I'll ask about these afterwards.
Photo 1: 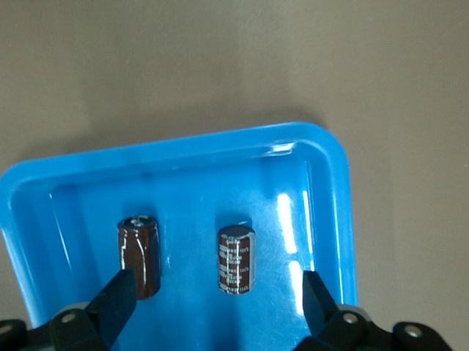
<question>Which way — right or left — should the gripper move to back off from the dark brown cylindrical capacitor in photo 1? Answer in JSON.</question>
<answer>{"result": "right"}</answer>
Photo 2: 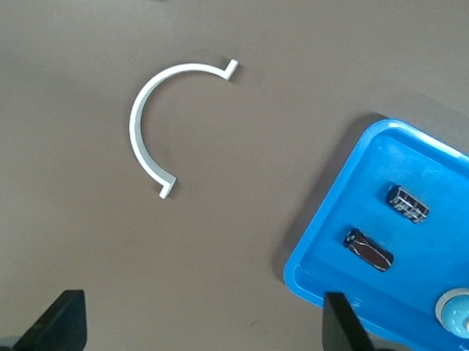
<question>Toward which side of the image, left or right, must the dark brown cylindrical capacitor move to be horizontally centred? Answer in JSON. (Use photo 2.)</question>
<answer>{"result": "left"}</answer>
